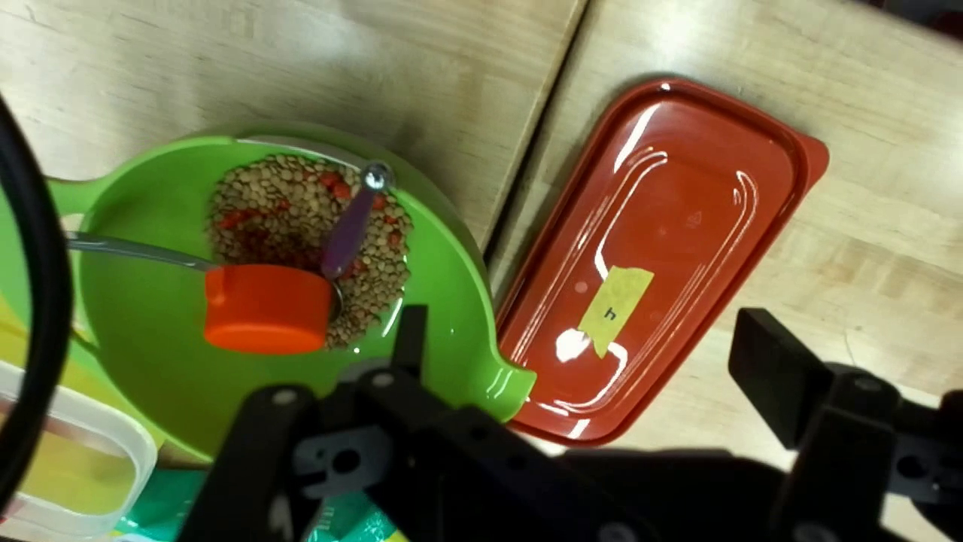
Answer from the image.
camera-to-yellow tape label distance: 328mm
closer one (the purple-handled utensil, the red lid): The purple-handled utensil
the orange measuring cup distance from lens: 277mm
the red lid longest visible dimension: 208mm
